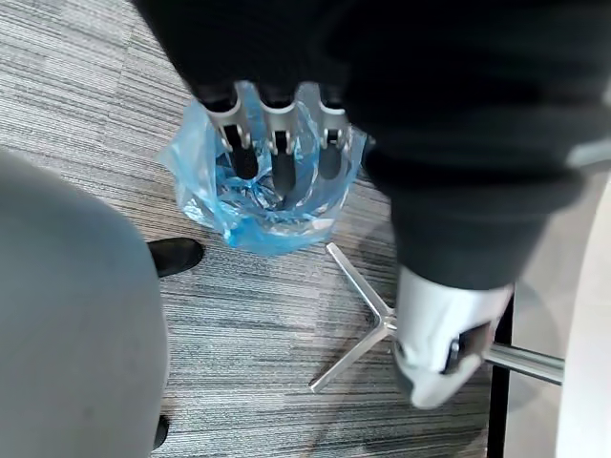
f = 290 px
[INFO] the spot at (x=204, y=280) depth from viewpoint: 56.5cm
[INFO] the spot at (x=319, y=338) camera distance: 66.3cm
[INFO] nearer of the spot at (x=108, y=384) and the spot at (x=35, y=301): The spot at (x=35, y=301)
[INFO] the spot at (x=295, y=27) distance from lens: 5.0cm
